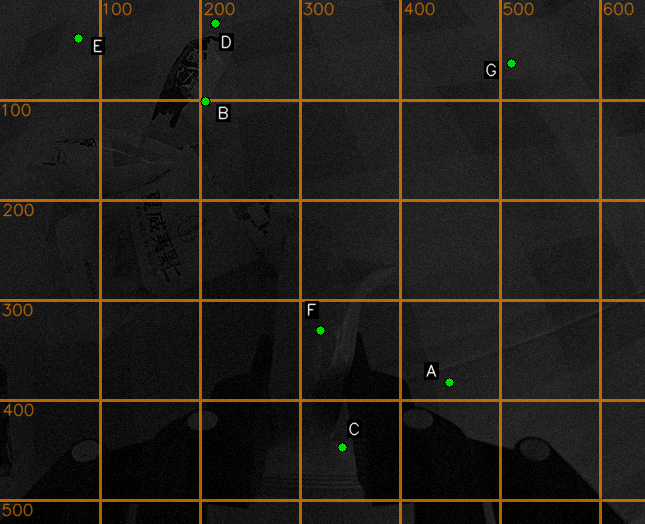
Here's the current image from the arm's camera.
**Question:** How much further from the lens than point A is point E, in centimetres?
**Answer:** Roughly 12.9 cm

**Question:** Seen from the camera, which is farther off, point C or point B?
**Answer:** Point B

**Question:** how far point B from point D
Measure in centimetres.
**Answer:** Roughly 10.6 cm

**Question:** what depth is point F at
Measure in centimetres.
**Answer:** Roughly 10.0 cm

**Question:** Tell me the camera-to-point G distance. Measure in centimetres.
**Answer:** Roughly 20.5 cm

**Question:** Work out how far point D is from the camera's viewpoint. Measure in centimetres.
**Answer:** Roughly 24.7 cm

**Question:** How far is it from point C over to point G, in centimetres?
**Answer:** Roughly 24.0 cm

